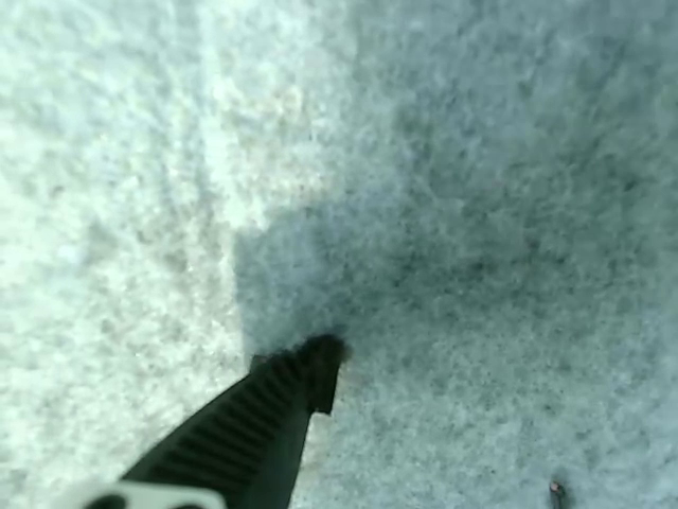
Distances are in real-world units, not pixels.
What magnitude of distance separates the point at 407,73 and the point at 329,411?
0.079 meters

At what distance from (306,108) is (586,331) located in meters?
0.093

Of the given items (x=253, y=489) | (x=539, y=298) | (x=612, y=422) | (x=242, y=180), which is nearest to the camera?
(x=253, y=489)

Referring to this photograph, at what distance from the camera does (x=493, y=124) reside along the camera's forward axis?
10.3cm

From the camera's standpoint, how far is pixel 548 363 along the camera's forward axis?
0.131m

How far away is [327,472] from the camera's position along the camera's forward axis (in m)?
0.136

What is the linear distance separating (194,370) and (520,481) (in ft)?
0.343

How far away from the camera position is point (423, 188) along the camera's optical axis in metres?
0.107

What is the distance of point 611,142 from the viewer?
0.108 meters

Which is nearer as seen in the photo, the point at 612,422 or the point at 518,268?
the point at 518,268

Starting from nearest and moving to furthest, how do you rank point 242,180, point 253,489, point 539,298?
point 253,489
point 242,180
point 539,298

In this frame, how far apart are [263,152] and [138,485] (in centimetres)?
6.4

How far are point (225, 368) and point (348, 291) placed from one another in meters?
0.038

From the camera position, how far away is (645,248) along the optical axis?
4.74 inches

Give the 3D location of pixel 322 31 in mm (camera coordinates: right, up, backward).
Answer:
(-6, 43, -91)

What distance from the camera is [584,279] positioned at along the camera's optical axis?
0.121m

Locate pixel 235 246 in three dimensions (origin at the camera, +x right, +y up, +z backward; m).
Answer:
(-0.027, 0.002, -0.109)

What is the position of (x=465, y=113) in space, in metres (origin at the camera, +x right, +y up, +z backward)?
(0.023, 0.030, -0.101)

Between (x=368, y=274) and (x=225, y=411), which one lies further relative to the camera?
(x=368, y=274)

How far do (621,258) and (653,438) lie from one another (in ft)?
0.228

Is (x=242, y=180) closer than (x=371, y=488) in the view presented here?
Yes

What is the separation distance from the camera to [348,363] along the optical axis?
0.123 metres

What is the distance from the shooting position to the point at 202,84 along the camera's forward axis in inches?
3.65
